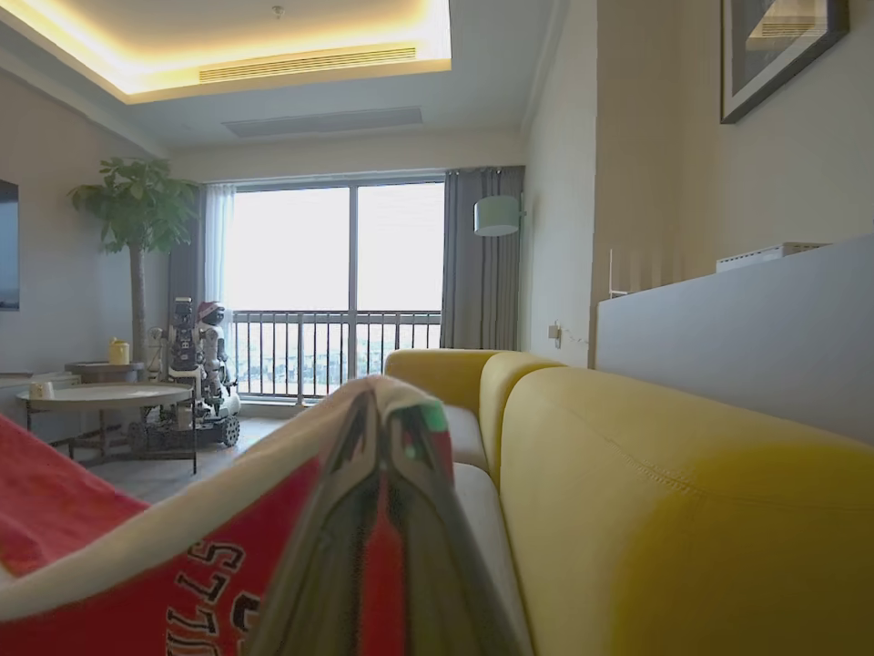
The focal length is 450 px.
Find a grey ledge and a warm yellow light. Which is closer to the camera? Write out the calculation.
Grey ledge: pixel (796, 318), depth ≈ 60.8 cm
Warm yellow light: pixel (222, 45), depth ≈ 280.2 cm
Depths: 60.8 < 280.2
Answer: grey ledge
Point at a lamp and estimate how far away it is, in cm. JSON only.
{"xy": [498, 215], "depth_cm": 306.1}
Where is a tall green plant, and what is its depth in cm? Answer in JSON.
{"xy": [138, 210], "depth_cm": 320.5}
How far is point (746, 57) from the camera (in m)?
1.131
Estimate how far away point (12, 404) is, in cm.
223.7
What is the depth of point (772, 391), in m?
0.655
